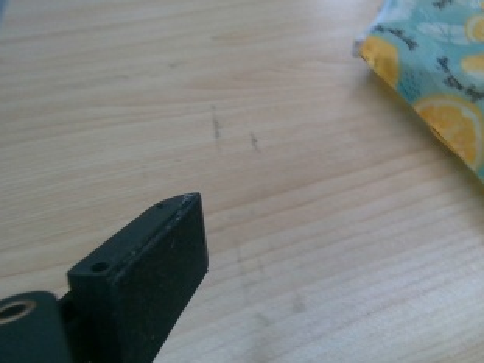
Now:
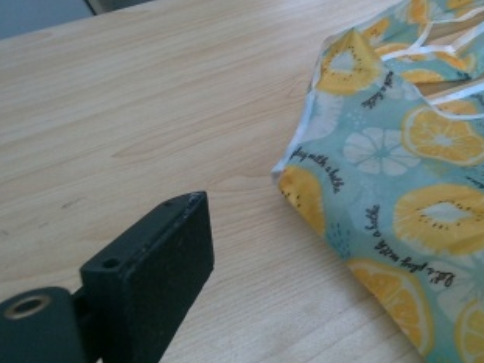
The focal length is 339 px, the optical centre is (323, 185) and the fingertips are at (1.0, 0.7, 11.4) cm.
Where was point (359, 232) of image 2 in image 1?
[431, 71]
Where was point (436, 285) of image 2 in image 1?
out of view
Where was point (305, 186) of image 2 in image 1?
[383, 50]
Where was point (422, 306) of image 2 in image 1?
[480, 126]
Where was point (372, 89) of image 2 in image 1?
out of view
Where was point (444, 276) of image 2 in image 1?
out of view
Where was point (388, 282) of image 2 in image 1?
[450, 115]
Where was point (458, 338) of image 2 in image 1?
out of view
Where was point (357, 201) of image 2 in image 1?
[429, 54]
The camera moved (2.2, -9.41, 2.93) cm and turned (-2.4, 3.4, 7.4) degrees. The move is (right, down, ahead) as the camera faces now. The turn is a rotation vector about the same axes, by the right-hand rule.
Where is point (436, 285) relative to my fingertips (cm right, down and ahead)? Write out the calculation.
In image 1: out of view, so can't triangulate
Estimated depth ≈ 14.5 cm
Right of the camera = (x − centre x) × depth / focal length = (436 − 323) × 14.5 / 339 = 4.8 cm
Down from the camera = (y − centre y) × depth / focal length = (285 − 185) × 14.5 / 339 = 4.3 cm
Offset = (right, down, depth) − fingertips = (4.8, 4.3, 14.5) − (1.0, 0.7, 11.4) = (3.8, 3.6, 3.1) cm
Would closing now pinch that exact spot? no
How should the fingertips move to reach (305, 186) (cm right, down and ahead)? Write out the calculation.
In image 1: (383, 50)
Lens distortion: small
Corrected for the turn = (383, 50) rotated by (2.4, -3.4, -7.4) degrees = (344, 29)
Parallax in y = 29 − 186 = -157 px
Pixels from centre = 29 − 185 = -156 px
Depth = (focal length × move down − pixels from centre × move ahead) / parallax = (339 × (-9.41) − (-156) × 2.93) / (-157) = (-3189.99 − (-457.08)) / (-157) = -2732.91 / (-157) = 17.4 cm
Right of the camera = (x − centre x) × depth / focal length = (305 − 323) × 17.4 / 339 = -0.9 cm
Down from the camera = (y − centre y) × depth / focal length = (186 − 185) × 17.4 / 339 = 0.1 cm
Offset = (right, down, depth) − fingertips = (-0.9, 0.1, 17.4) − (1.0, 0.7, 11.4) = (-1.9, -0.6, 6.0) cm
Would closing now pinch that exact spot? no
